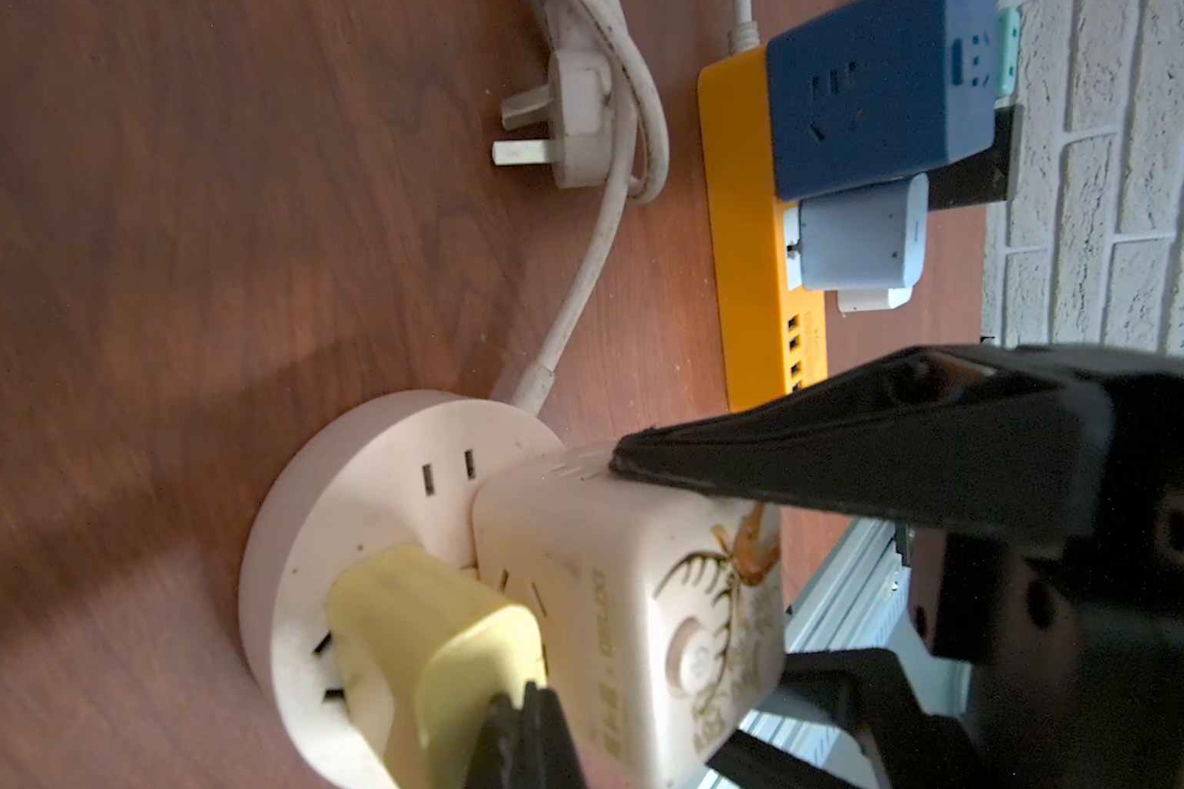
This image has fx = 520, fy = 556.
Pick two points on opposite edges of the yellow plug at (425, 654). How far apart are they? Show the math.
True span ≈ 3.7 cm
Edges: (369, 742), (474, 579)
Apparent span = √((474 − 369)² + (742 − 579)²) = 194 px
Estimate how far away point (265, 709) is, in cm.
13.6
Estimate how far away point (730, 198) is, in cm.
23.0
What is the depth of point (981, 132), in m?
0.185
